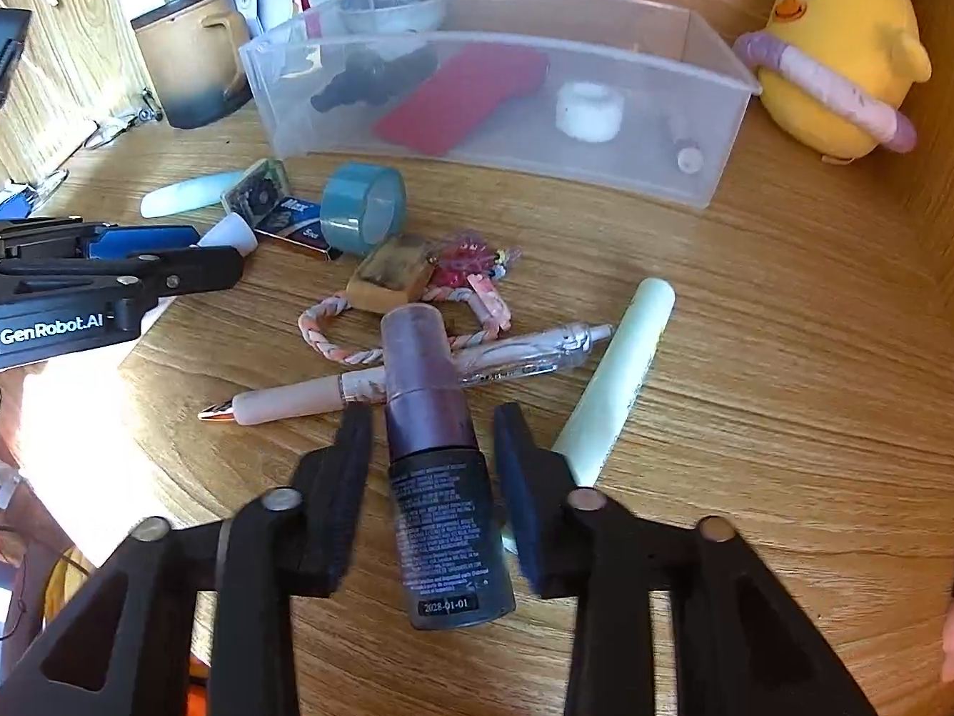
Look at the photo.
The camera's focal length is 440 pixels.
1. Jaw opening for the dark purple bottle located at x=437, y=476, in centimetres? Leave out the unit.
2.3
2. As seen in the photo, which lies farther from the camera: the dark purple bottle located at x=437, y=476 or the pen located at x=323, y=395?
pen
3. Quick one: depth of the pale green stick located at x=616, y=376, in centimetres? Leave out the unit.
12.8
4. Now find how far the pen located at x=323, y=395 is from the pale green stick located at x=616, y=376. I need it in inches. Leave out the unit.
3.7
